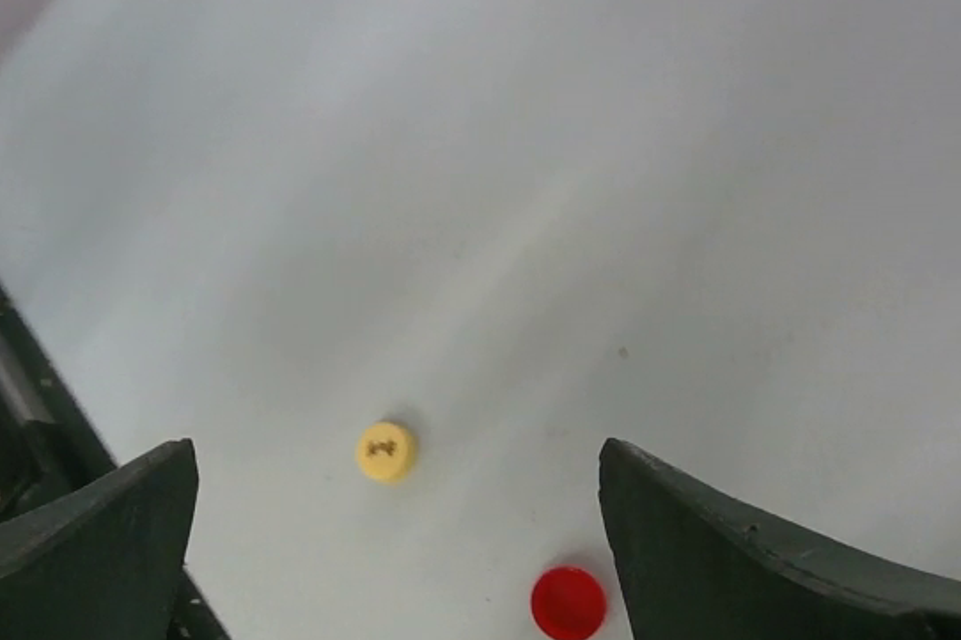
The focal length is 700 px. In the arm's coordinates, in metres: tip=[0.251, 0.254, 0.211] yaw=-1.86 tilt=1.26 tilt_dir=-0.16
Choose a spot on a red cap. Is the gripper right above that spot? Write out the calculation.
Red cap: at (568, 601)
Where the gripper would land: (561, 546)
Error right in the picture ≈ 0.002 m
Error up in the picture ≈ -0.024 m
Picture right, in the arm's axes = (cos(yaw), sin(yaw)) = (cos(-1.86), sin(-1.86)) = (-0.285, -0.958)
Picture up, in the arm's axes = (-sin(yaw), cos(yaw)) = (0.958, -0.285)
Move = error right · picture right + error up · picture up = 0.002 · (-0.285, -0.958) + (-0.024) · (0.958, -0.285) = (-0.024, 0.005) m
Goal = tip + move = (0.251, 0.254) + (-0.024, 0.005) = (0.227, 0.259) m
Distance to move = √((-0.024)² + 0.005²) = 0.025 m
Lined up (within 0.02 m)? 0.025 ≥ 0.02, so no
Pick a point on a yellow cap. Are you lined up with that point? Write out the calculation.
Yellow cap: at (387, 447)
Where the gripper would land: (561, 546)
Error right in the picture ≈ -0.082 m
Error up in the picture ≈ 0.053 m
Picture right, in the arm's axes = (cos(yaw), sin(yaw)) = (cos(-1.86), sin(-1.86)) = (-0.285, -0.958)
Picture up, in the arm's axes = (-sin(yaw), cos(yaw)) = (0.958, -0.285)
Move = error right · picture right + error up · picture up = -0.082 · (-0.285, -0.958) + 0.053 · (0.958, -0.285) = (0.074, 0.063) m
Goal = tip + move = (0.251, 0.254) + (0.074, 0.063) = (0.325, 0.317) m
Distance to move = √(0.074² + 0.063²) = 0.097 m
Lined up (within 0.02 m)? 0.097 ≥ 0.02, so no
